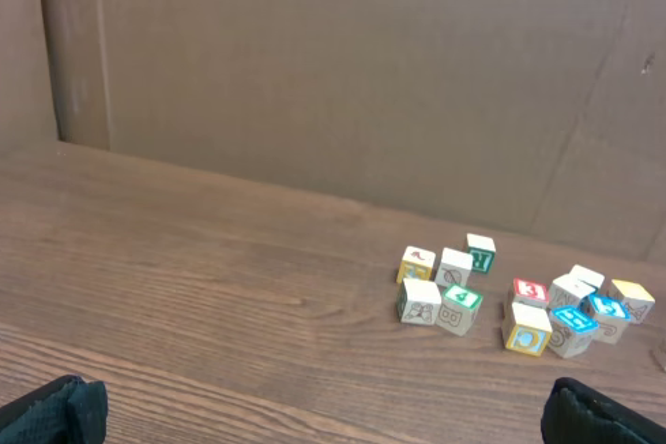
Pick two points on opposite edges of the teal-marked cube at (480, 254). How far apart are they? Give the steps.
Actual size ≈ 4.0 cm
Edge pixels: (480, 236), (480, 271)
Size in the image = 271 - 236 = 35 px
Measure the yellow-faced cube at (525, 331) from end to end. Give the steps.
Actual size ≈ 4.1 cm
Edge pixels: (521, 351), (532, 306)
Size in the image = sqrt((532 - 521)^2 + (351 - 306)^2) = 46 px
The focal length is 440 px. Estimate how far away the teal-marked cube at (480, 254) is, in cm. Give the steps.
Distance = focal length * actual size / size in the image = 440 * 4.0 / 35 = 50.3 cm
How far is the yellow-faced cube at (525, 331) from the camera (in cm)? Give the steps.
Distance = focal length * actual size / size in the image = 440 * 4.1 / 46 = 39.2 cm
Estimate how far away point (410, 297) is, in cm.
38.7
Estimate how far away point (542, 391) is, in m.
0.34
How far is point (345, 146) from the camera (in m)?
0.62
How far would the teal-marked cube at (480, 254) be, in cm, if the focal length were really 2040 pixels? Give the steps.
Distance = focal length * actual size / size in the image = 2040 * 4.0 / 35 = 233.1 cm
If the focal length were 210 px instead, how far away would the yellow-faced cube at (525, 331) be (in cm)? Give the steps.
Distance = focal length * actual size / size in the image = 210 * 4.1 / 46 = 18.7 cm
